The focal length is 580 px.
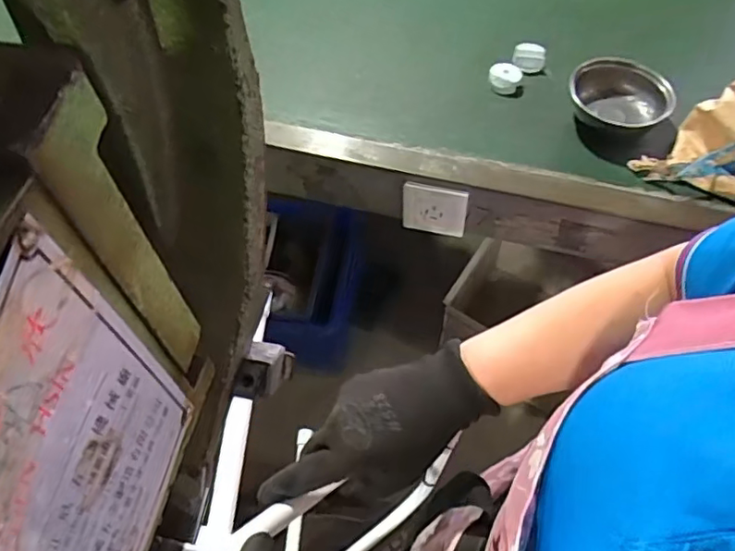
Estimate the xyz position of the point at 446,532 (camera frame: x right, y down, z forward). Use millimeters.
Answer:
(58, 185, 419)

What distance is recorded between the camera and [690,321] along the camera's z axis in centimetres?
24.7

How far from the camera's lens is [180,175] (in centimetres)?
20.5

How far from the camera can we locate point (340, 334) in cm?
143.2

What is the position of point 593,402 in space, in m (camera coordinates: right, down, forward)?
(0.099, 0.056, 0.249)

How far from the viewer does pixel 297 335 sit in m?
1.39

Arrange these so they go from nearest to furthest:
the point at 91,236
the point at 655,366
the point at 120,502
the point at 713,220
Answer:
the point at 91,236
the point at 120,502
the point at 655,366
the point at 713,220

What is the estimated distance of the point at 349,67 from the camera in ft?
3.34

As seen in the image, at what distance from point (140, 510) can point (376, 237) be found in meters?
1.59

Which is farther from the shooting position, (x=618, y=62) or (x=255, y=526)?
(x=618, y=62)

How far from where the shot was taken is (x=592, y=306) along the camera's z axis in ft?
1.31

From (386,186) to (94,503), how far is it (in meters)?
0.69

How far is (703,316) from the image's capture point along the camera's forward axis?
0.24 metres

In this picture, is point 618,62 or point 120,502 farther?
point 618,62

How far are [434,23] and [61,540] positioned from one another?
3.661 feet

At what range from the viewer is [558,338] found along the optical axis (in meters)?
0.40

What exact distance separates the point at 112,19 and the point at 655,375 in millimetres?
234

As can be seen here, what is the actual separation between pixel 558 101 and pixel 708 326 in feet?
2.25

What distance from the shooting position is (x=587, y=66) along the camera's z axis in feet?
2.69

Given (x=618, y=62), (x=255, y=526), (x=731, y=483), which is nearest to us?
(x=731, y=483)

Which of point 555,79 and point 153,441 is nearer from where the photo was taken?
point 153,441

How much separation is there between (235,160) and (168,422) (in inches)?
3.42

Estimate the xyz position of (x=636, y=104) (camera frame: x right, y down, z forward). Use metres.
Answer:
(0.400, -0.255, 0.831)
